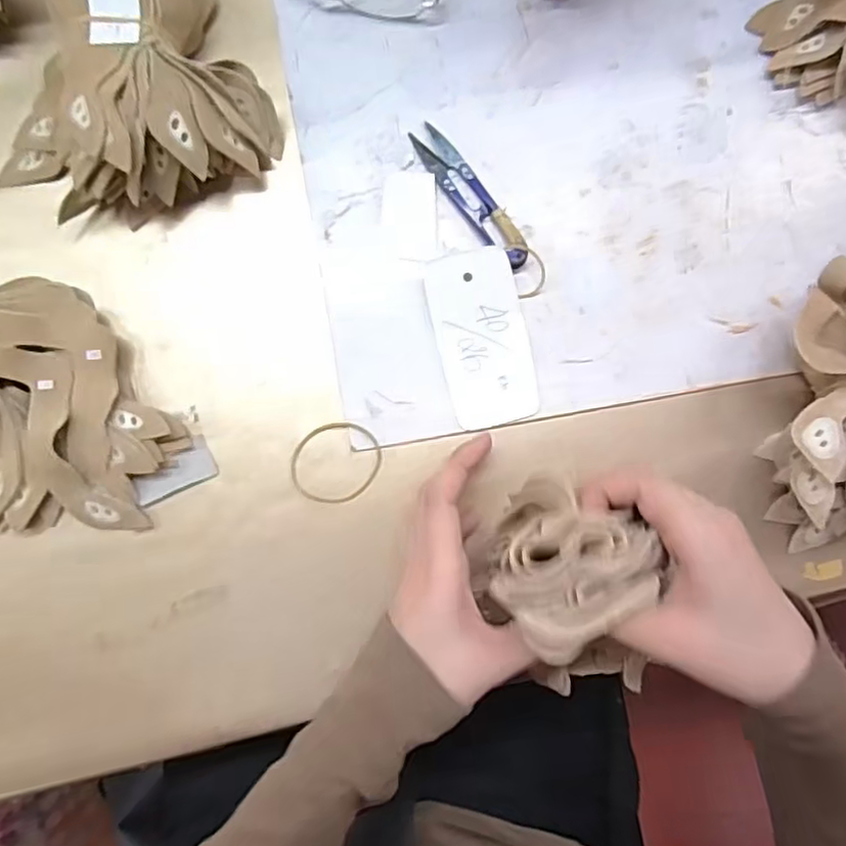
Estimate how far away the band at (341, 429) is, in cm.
38.8
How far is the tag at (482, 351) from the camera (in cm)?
39.5
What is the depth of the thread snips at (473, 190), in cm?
40.2
